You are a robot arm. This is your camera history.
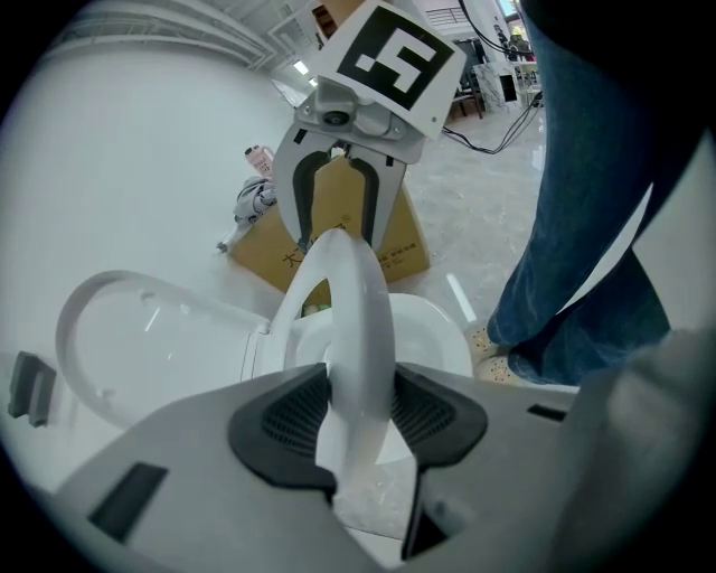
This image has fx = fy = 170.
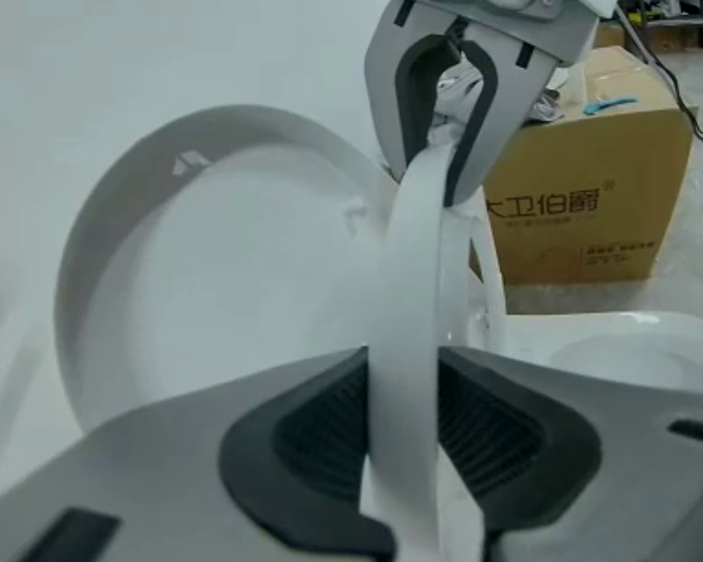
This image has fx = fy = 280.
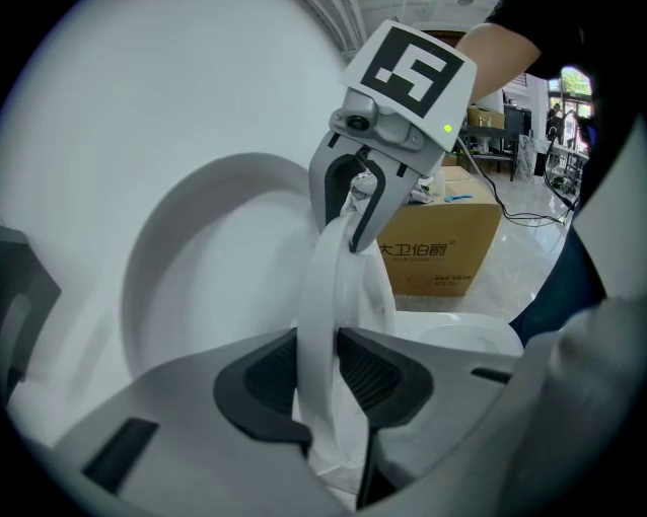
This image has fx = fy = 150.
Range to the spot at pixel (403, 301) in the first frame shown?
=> 13.5 inches.
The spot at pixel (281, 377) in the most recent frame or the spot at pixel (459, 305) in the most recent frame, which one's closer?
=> the spot at pixel (281, 377) in the most recent frame
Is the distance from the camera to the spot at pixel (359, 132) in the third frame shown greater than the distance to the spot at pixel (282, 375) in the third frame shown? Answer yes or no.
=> Yes.
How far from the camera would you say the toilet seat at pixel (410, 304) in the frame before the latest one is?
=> Estimated at 3.7 inches.
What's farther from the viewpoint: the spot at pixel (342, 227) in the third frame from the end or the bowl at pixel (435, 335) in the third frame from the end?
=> The spot at pixel (342, 227) in the third frame from the end is the more distant one.
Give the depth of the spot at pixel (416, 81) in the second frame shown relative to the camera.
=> I'd say 5.2 inches.
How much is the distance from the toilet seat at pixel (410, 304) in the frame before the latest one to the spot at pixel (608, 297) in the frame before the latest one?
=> roughly 42.5 inches
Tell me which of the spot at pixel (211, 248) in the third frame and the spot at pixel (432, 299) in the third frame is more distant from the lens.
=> The spot at pixel (432, 299) in the third frame is farther.
